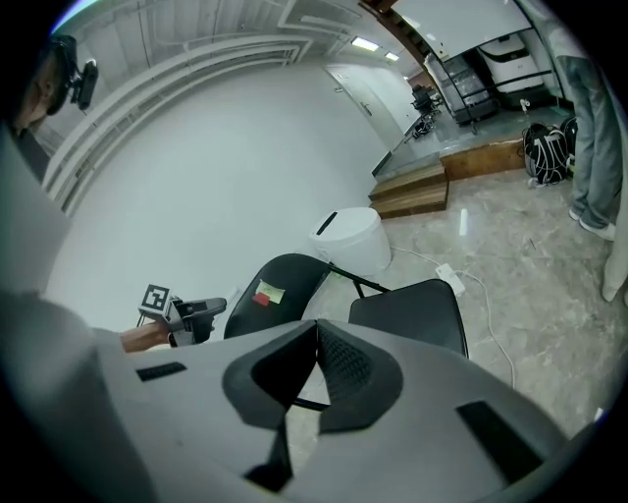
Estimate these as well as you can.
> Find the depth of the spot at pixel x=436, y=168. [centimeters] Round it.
123cm.
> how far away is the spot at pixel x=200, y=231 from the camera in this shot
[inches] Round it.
43in.
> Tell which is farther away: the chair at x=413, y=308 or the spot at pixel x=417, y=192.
The spot at pixel x=417, y=192.
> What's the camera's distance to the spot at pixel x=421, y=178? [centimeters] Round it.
134cm.
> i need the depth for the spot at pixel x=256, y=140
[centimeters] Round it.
129cm.
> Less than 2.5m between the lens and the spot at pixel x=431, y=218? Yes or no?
Yes.
